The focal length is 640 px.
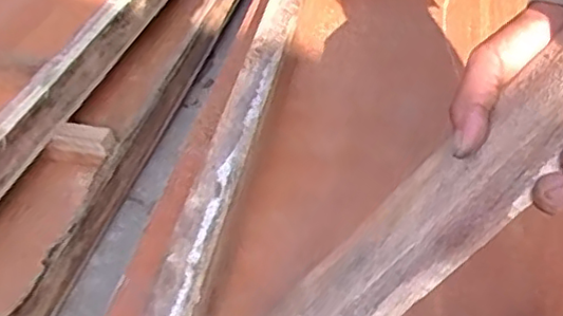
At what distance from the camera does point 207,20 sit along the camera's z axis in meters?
1.290

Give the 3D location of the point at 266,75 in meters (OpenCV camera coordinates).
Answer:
(-0.014, -0.085, 0.672)

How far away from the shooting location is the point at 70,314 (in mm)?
946

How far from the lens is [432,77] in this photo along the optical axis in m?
0.736

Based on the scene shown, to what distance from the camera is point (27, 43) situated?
120.8 centimetres

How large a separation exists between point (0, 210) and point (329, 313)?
0.731 meters

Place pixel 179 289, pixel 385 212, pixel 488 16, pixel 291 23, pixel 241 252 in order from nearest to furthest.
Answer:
1. pixel 385 212
2. pixel 179 289
3. pixel 241 252
4. pixel 291 23
5. pixel 488 16

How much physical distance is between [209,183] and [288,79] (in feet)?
0.679

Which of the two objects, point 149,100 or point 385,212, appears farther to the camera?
point 149,100

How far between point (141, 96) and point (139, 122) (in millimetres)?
112

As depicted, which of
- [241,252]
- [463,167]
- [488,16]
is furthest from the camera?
[488,16]

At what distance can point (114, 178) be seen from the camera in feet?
3.454

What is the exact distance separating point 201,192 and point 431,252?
0.801 ft

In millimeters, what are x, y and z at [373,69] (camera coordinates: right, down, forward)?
(110, -107, 766)

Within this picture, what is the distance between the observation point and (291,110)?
0.704m

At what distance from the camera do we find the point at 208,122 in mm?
726

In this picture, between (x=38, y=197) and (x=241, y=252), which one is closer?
(x=241, y=252)

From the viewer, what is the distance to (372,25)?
825mm

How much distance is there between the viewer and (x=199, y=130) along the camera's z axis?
0.720 metres

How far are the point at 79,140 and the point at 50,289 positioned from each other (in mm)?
271

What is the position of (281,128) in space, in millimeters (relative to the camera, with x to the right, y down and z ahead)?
(2, -31, 682)

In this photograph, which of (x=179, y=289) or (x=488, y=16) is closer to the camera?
(x=179, y=289)

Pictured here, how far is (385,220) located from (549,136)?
4.94 inches
